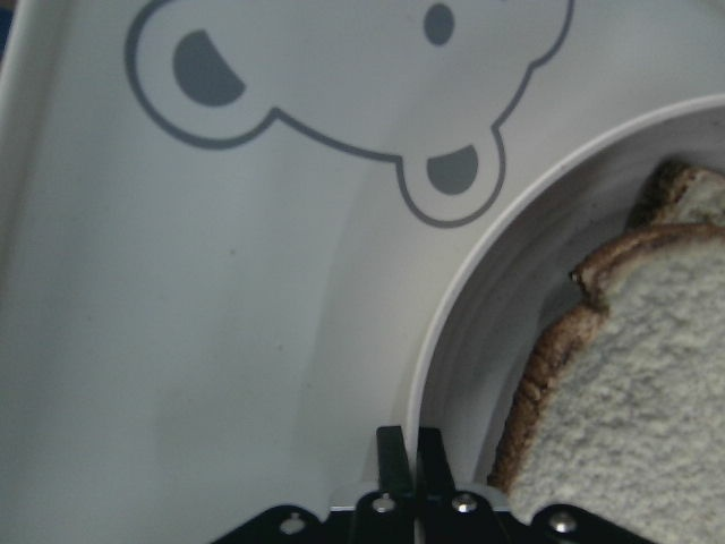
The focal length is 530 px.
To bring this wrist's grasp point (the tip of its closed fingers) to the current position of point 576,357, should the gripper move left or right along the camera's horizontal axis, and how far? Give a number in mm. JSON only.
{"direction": "right", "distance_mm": 50}

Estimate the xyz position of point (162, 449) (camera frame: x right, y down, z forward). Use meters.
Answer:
(-0.050, 0.043, 0.130)

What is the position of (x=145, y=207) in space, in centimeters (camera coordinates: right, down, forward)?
(-5.1, -1.5, 12.2)

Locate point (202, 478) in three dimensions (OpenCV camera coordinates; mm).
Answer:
(-42, 53, 135)

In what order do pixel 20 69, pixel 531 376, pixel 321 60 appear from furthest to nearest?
pixel 531 376, pixel 321 60, pixel 20 69

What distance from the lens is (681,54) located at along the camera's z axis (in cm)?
17.6

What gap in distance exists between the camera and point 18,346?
0.115m

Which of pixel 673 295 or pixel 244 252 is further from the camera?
pixel 673 295

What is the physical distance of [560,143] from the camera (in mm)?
162

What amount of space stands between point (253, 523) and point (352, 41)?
0.380ft

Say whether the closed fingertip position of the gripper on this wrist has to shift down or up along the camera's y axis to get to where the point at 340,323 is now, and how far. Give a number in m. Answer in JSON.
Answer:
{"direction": "up", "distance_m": 0.044}

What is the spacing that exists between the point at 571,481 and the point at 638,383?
0.122 ft

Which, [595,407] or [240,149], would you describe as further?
[595,407]

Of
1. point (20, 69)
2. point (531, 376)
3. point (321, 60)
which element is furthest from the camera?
point (531, 376)

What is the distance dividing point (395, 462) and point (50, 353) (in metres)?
0.086

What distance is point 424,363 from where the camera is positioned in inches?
6.13

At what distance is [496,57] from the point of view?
5.89 inches

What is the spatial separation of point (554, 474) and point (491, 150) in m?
0.102

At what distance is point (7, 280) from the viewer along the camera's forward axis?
0.112 metres

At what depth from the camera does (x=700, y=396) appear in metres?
0.165

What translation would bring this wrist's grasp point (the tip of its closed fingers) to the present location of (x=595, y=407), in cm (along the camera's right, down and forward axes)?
(5.9, -1.6, 0.3)

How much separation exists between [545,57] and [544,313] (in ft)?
0.255

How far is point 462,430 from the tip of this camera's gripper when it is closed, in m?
0.020

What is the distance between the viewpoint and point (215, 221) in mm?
129

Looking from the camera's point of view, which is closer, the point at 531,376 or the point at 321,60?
the point at 321,60

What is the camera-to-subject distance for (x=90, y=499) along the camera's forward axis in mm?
126
